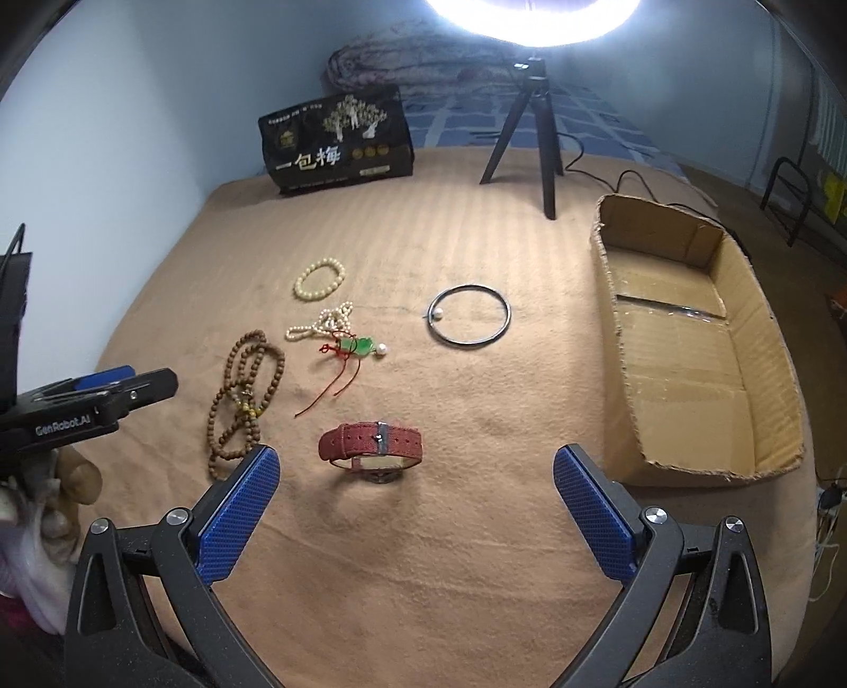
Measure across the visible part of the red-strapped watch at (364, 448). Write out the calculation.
Real size ≈ 6.2 cm
Edges: (320, 439), (421, 461)
Apparent size = √((421 - 320)² + (461 - 439)²) = 103 px
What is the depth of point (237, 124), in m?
0.563
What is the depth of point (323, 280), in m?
0.332
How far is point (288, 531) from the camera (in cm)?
19.2
